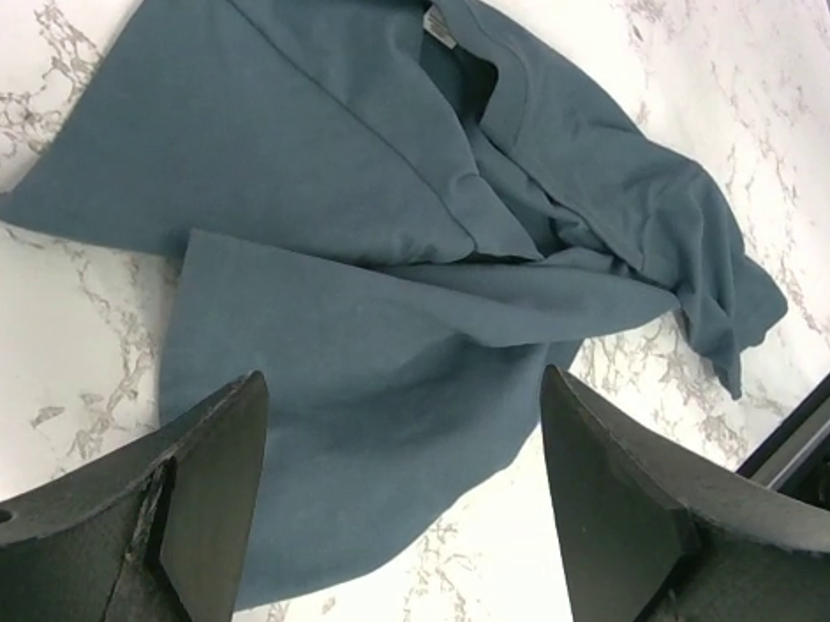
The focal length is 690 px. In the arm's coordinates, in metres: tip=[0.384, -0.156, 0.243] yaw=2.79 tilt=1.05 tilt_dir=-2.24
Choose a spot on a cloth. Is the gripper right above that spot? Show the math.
Cloth: at (406, 215)
Where the gripper would land: (192, 370)
Gap right in the image ≈ 0.104 m
Gap up in the image ≈ 0.082 m
Image right, in the arm's axes = (cos(yaw), sin(yaw)) = (cos(2.79), sin(2.79)) = (-0.939, 0.344)
Image up, in the arm's axes = (-sin(yaw), cos(yaw)) = (-0.344, -0.939)
Move = gap right * image right + gap up * image up = 0.104 * (-0.939, 0.344) + 0.082 * (-0.344, -0.939) = (-0.126, -0.041) m
Target = tip + move = (0.384, -0.156) + (-0.126, -0.041) = (0.258, -0.197) m
Length of the move = sqrt((-0.126)^2 + (-0.041)^2) = 0.133 m
Lined up (within 0.02 m)? 0.133 >= 0.02, so no
